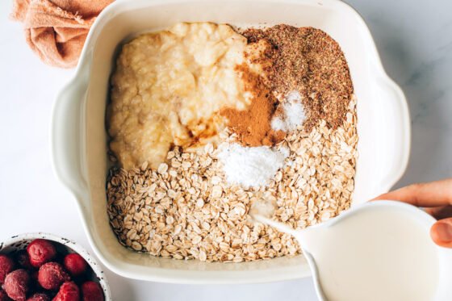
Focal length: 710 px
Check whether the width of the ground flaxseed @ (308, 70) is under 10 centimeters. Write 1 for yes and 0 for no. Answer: 1
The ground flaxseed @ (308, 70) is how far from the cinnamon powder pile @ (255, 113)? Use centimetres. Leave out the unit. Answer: 5.6
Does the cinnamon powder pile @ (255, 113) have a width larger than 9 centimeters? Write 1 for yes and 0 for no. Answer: 0
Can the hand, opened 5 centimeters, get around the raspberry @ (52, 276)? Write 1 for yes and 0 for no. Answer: 1
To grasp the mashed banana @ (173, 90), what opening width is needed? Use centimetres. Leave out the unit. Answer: 9.8
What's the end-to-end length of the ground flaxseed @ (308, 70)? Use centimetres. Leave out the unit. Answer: 9.2
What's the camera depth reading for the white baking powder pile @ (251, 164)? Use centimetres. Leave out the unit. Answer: 54.9
